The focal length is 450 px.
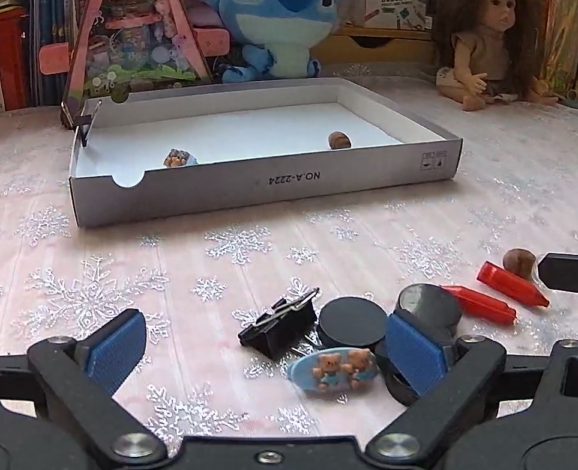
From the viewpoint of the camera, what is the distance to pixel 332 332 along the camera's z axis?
0.660 feet

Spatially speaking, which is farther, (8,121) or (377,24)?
(377,24)

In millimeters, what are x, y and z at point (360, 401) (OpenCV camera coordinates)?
(30, 69, 175)

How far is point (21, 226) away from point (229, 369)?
187 millimetres

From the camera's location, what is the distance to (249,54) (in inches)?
19.97

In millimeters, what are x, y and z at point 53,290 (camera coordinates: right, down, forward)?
(-127, 32, 218)

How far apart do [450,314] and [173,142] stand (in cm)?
30.3

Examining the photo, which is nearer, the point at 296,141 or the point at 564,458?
the point at 564,458

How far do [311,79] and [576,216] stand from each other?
0.347m

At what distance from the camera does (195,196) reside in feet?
0.943

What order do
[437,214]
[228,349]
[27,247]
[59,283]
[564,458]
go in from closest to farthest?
1. [564,458]
2. [228,349]
3. [59,283]
4. [27,247]
5. [437,214]

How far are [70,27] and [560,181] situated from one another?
0.602 m

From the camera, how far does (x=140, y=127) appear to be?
44.8 cm

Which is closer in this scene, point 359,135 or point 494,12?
point 359,135

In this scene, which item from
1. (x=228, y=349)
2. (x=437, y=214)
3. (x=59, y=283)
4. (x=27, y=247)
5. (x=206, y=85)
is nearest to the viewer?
(x=228, y=349)

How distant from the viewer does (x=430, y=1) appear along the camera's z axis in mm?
648

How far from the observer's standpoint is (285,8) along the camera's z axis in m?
0.472

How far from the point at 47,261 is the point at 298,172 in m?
0.174

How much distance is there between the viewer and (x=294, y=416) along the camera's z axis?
6.60 inches

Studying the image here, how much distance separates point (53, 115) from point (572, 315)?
1.826 ft

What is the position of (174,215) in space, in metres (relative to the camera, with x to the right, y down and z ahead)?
(-0.075, -0.013, 0.291)

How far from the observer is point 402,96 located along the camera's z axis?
0.579 metres

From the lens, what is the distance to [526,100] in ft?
2.097
